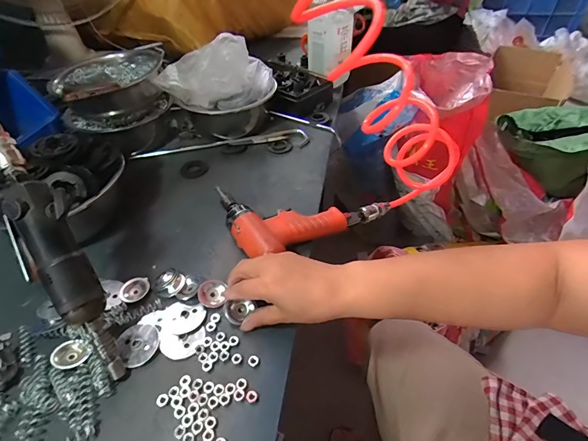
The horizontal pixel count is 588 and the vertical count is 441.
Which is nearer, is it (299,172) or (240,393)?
(240,393)

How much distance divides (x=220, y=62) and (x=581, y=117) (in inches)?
44.19

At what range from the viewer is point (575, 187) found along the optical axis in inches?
37.62

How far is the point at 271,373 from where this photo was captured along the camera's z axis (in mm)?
335

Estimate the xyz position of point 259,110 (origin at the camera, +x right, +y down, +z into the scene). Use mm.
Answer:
(-65, -204, 639)

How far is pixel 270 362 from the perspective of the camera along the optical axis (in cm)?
34.2

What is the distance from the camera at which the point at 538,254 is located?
0.30 meters

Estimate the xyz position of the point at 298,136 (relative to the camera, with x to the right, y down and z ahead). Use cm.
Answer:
(0.8, -16.0, 64.9)

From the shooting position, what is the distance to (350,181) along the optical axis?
3.398 ft

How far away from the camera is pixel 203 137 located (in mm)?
659

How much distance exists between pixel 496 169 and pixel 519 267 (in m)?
0.77

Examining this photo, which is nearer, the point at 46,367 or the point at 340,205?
the point at 46,367

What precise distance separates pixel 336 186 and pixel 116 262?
0.77 meters

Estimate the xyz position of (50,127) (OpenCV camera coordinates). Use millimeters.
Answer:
(-411, -156, 579)

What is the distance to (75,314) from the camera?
1.036 feet

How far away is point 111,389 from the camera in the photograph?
32.9 cm

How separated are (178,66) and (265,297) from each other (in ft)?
1.71

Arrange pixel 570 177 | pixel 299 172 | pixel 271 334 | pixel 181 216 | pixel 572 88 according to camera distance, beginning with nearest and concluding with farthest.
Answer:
pixel 271 334, pixel 181 216, pixel 299 172, pixel 570 177, pixel 572 88

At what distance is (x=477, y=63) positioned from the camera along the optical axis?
0.96 meters

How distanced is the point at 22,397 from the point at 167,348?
0.434ft

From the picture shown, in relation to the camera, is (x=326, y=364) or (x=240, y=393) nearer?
(x=240, y=393)

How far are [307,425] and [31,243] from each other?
0.69 metres

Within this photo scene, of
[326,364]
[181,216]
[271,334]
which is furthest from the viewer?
[326,364]
